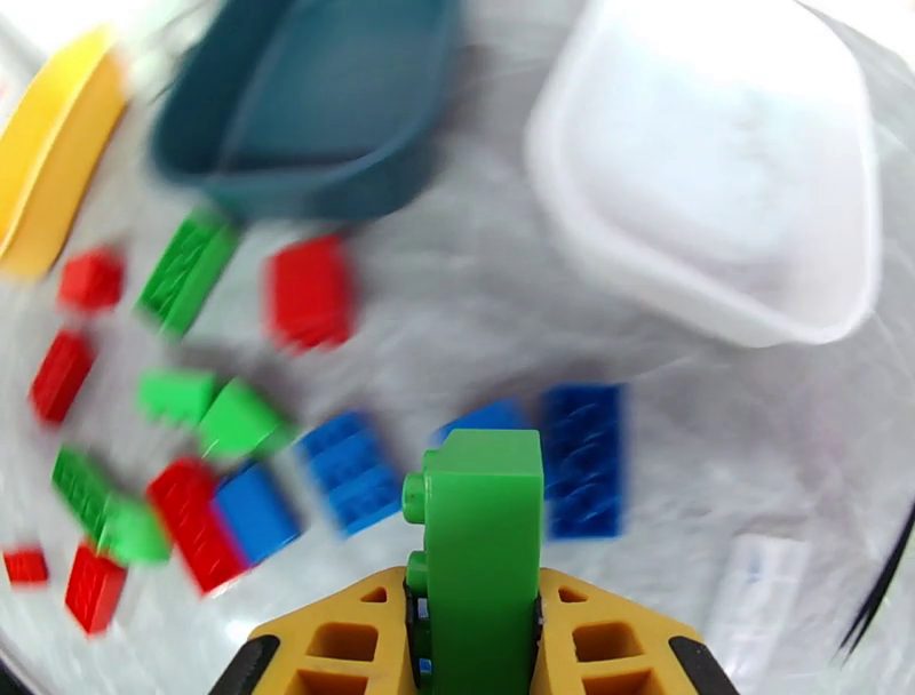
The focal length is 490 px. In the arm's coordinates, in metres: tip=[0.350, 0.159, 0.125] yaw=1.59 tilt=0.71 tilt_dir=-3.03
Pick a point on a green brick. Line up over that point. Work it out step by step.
Green brick: pixel (475, 495)
Going straight down, the gripper lands at: (480, 590)
Gap right in the picture ≈ 0.000 m
Gap up in the picture ≈ 0.022 m
Picture right, in the arm's axes = (cos(yaw), sin(yaw)) = (cos(1.59), sin(1.59)) = (-0.019, 1.000)
Picture up, in the arm's axes = (-sin(yaw), cos(yaw)) = (-1.000, -0.019)
Move = gap right × picture right + gap up × picture up = 0.000 × (-0.019, 1.000) + 0.022 × (-1.000, -0.019) = (-0.022, 0.000) m
Target = tip + move = (0.350, 0.159) + (-0.022, 0.000) = (0.328, 0.159) m
Distance to move = √((-0.022)² + 0.000²) = 0.022 m
Lined up already (within 0.02 m)? 0.022 ≥ 0.02, so no
